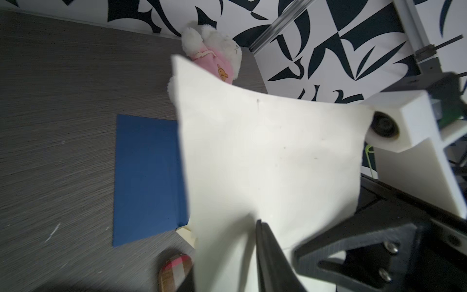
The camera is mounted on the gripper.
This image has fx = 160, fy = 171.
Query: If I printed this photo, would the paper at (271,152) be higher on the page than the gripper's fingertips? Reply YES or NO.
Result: YES
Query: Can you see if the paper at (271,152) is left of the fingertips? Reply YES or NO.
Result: NO
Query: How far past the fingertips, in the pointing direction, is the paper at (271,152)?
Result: 1.9 centimeters
